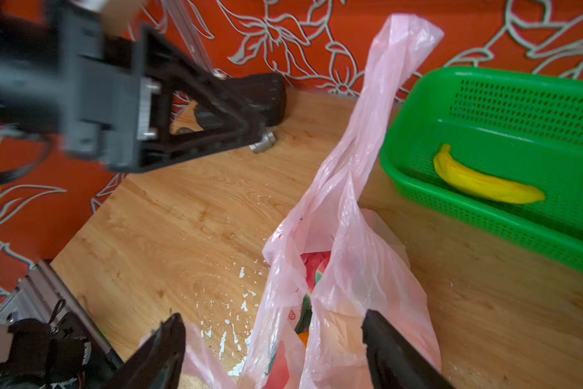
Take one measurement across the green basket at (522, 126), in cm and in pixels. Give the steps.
Actual size: about 25.8 cm
Edge pixels: (490, 232), (511, 72)
Size in pixels = sqrt((511 - 490)^2 + (232 - 72)^2) = 161 px
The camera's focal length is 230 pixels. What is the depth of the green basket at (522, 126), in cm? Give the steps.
Distance from the camera = focal length * actual size / size in pixels = 230 * 25.8 / 161 = 36.9 cm
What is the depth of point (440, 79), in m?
0.430
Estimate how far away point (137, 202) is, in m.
0.623
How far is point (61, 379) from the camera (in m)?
0.393
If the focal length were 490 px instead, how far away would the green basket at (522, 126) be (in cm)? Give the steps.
Distance from the camera = focal length * actual size / size in pixels = 490 * 25.8 / 161 = 78.5 cm
